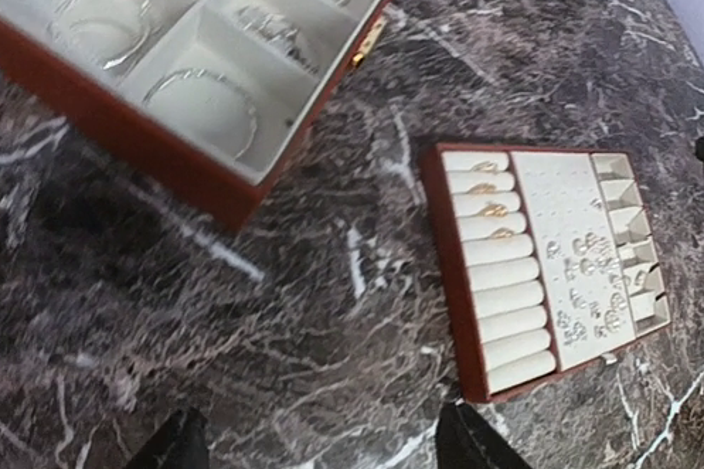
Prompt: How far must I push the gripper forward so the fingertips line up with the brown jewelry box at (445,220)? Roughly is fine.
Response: about 18 centimeters

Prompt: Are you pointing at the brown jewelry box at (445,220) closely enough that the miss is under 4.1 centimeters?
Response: no

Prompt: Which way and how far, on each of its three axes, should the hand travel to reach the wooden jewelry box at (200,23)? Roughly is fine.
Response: left 7 centimeters / up 6 centimeters / forward 21 centimeters

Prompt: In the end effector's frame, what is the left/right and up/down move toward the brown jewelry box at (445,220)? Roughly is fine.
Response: right 7 centimeters / down 5 centimeters

